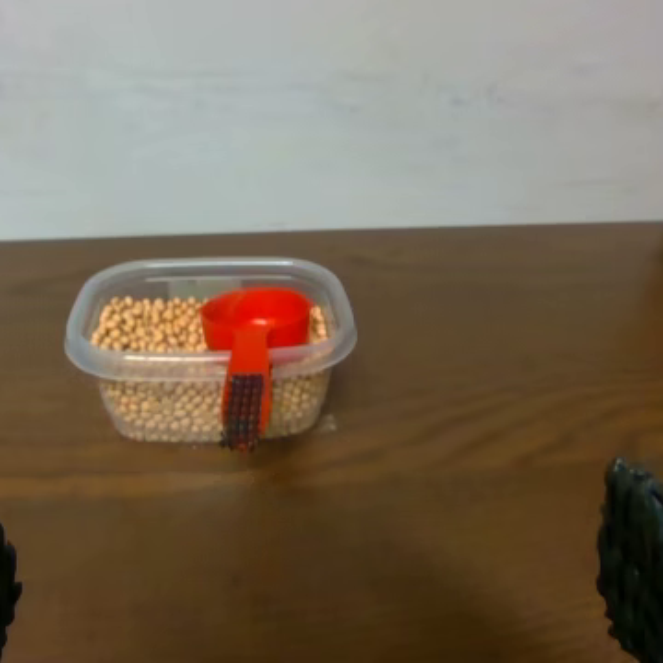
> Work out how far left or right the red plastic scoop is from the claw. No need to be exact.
Lining my fingers up with the red plastic scoop takes a sideways move of 23 mm left.
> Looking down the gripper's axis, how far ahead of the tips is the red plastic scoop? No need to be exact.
Projected onto the approach axis, the distance from the fingertips to the red plastic scoop comes to 270 mm.
